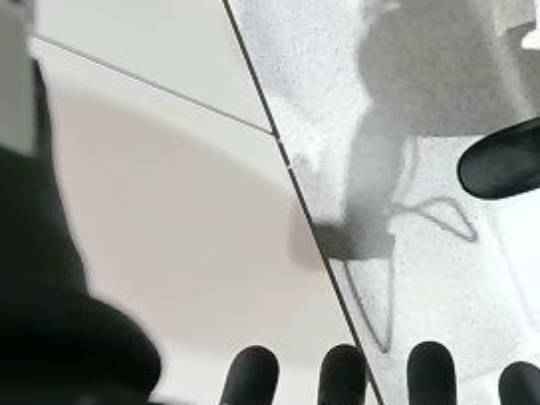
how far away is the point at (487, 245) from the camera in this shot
55.5 cm
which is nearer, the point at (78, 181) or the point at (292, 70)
the point at (78, 181)
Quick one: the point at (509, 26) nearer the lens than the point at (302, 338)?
no
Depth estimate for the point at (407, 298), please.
57.3 cm
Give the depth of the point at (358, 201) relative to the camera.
59.4 cm
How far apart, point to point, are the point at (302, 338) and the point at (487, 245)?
24.1 cm
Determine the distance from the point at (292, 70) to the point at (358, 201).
14.7 cm
